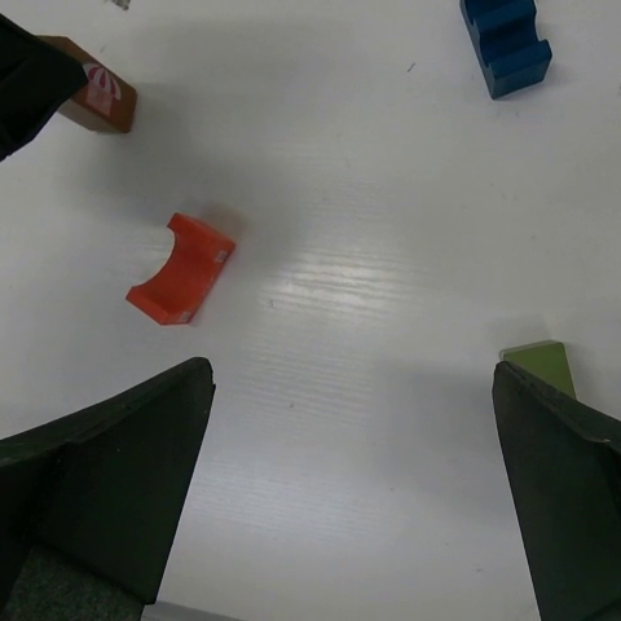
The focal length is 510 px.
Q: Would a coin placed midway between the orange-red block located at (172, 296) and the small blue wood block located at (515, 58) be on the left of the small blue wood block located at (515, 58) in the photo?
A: Yes.
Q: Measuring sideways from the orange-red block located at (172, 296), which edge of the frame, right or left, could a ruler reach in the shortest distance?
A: Left.
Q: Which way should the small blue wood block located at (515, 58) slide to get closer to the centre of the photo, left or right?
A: Left.
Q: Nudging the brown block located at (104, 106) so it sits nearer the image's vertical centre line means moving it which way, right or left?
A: Right.
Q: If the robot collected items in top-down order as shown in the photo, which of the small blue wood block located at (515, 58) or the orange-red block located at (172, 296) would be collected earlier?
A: The small blue wood block.
